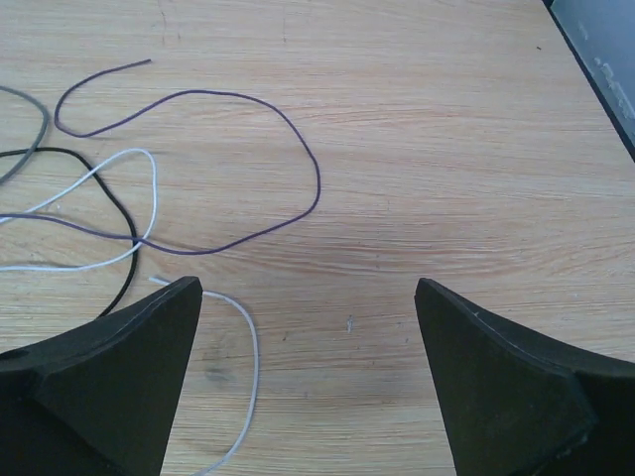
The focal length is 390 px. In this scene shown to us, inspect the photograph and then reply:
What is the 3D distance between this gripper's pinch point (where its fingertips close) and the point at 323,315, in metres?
0.073

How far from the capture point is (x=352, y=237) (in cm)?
24.3

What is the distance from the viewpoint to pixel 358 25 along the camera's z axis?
352 millimetres

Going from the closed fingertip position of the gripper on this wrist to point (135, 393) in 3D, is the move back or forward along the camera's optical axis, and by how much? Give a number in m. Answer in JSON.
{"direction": "back", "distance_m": 0.054}

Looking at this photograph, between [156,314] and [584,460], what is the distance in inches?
3.90

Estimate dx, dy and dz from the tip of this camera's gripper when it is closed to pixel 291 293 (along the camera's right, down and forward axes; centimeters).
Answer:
(-1.1, 1.2, 7.3)

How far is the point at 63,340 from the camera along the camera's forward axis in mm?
83

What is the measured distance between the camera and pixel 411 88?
1.036 feet

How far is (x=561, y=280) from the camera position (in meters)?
0.240

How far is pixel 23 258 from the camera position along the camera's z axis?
0.218m

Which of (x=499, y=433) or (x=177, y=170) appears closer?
(x=499, y=433)

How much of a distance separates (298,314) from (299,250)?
0.132 ft

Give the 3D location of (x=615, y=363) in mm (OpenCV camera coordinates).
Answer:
(57, 24, 75)

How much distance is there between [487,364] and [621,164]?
0.959 feet

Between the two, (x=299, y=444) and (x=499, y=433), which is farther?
(x=299, y=444)

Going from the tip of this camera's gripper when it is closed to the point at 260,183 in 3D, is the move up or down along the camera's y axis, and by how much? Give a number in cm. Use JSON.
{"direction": "up", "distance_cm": 5.5}

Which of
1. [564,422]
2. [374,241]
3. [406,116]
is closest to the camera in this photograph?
[564,422]

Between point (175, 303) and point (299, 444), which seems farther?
point (299, 444)

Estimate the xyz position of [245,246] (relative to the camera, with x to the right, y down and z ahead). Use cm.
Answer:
(-4.4, 0.4, 23.4)

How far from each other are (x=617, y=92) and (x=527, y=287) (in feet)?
0.920

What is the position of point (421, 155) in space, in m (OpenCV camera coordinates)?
(0.073, -0.062, 0.281)

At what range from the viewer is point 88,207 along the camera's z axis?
0.238 meters

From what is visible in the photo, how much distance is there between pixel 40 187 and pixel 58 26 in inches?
6.55

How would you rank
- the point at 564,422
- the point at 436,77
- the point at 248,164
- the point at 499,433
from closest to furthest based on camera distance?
the point at 564,422
the point at 499,433
the point at 248,164
the point at 436,77

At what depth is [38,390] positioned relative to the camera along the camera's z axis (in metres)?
0.061

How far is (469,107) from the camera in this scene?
0.311 meters

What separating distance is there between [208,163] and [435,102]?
7.21 inches
